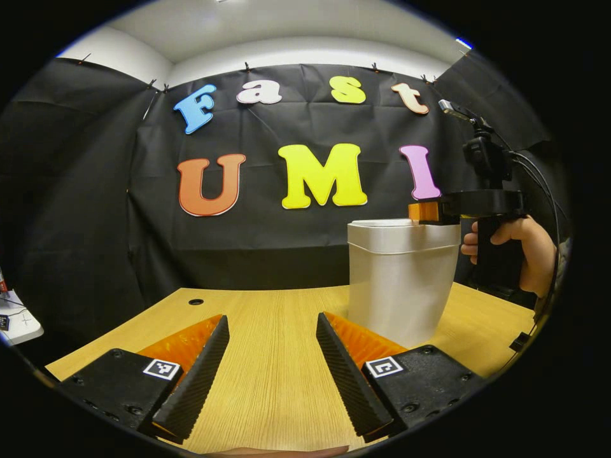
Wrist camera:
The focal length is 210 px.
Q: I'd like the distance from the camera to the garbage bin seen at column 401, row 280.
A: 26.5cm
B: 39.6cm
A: A
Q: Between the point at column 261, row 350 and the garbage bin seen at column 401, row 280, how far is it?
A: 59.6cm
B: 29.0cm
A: B
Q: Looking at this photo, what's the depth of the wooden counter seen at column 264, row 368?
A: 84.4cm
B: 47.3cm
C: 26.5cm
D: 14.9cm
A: C
